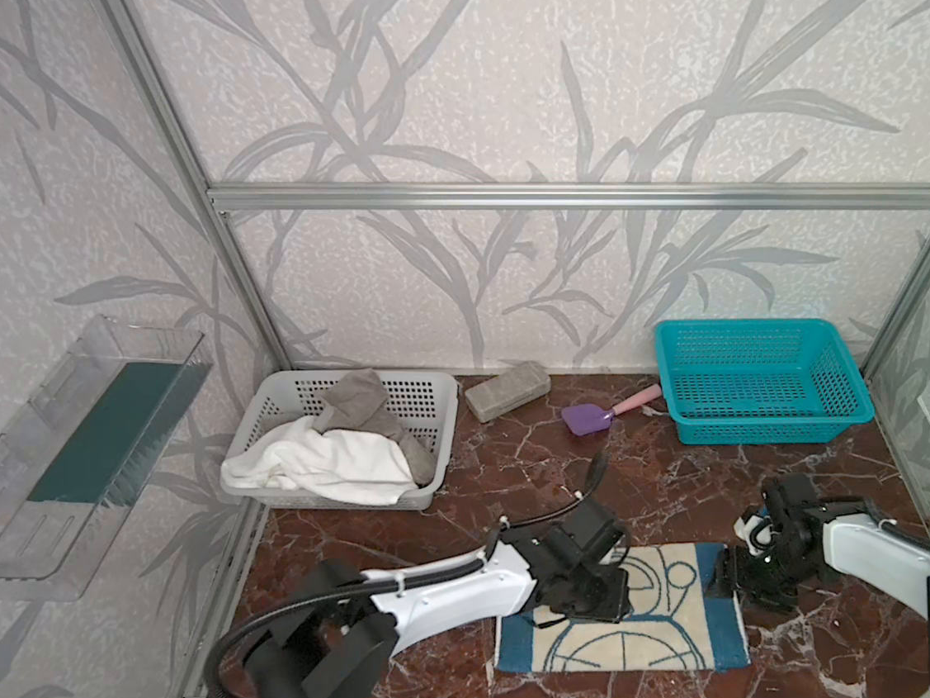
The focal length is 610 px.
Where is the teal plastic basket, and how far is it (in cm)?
(724, 380), 123.4 cm
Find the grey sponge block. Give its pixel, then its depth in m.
(526, 382), 1.191 m
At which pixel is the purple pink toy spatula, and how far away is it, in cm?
(582, 419), 118.0 cm
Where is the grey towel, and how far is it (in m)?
(356, 399), 1.066 m
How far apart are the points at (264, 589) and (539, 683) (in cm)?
45.5
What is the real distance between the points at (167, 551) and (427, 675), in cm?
43.6
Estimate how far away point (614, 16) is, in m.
0.801
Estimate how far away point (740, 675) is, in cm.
85.9
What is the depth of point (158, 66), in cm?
82.9
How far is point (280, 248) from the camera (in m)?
1.061
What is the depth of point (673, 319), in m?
1.204
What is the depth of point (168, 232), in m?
0.913
